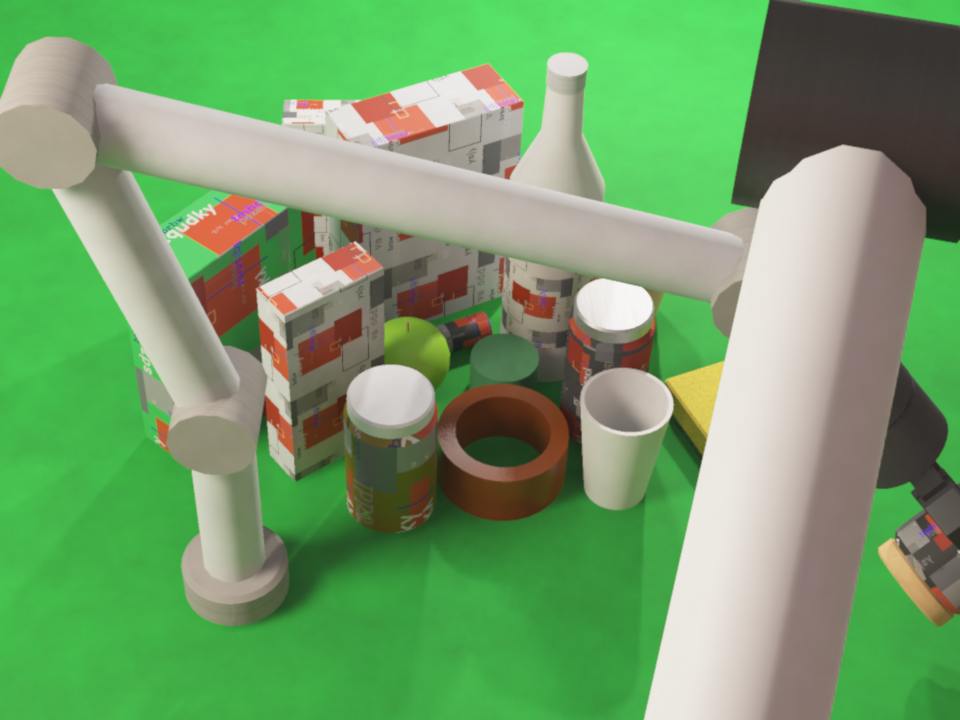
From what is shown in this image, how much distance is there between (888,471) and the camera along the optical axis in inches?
44.04

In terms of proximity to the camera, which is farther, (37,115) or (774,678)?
(37,115)

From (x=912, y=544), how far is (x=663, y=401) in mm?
220

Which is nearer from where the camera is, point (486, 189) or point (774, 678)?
point (774, 678)

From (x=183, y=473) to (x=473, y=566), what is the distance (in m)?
0.249

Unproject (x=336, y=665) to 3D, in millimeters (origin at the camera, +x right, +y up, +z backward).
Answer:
(-105, -223, -1219)

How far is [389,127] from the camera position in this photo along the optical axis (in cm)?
132.5

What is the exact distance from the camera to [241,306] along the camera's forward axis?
1284mm

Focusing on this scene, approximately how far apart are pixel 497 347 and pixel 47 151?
0.533 metres

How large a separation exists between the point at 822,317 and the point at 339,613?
0.756 metres

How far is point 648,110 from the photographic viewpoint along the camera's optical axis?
5.602 ft

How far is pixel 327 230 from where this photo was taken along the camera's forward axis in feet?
4.834

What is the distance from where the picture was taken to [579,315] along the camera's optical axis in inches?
50.88

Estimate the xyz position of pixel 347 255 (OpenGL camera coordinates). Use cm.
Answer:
(-10.0, 7.9, -125.7)

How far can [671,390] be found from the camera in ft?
4.551

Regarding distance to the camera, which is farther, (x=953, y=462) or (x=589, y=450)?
(x=953, y=462)

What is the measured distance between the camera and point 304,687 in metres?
1.205

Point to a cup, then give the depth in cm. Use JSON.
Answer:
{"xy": [617, 453], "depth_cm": 127.3}
